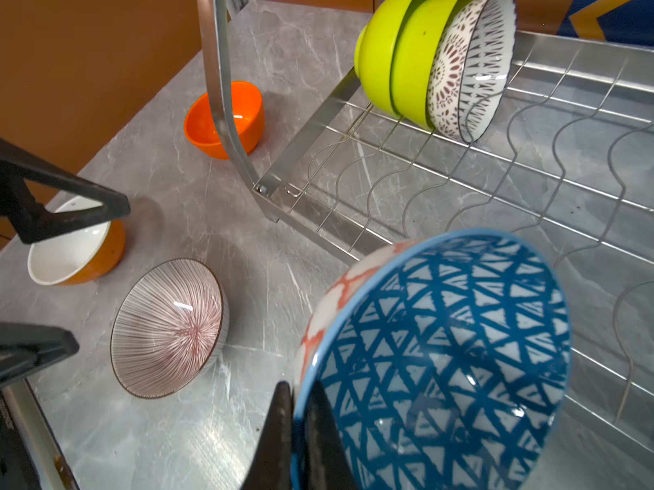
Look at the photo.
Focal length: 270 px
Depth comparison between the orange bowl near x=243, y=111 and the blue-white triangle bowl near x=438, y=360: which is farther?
the orange bowl

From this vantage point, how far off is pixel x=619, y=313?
245 mm

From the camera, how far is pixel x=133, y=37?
484 mm

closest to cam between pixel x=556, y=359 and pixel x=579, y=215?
pixel x=556, y=359

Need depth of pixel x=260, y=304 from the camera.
295 mm

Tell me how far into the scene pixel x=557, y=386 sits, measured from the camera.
140 mm

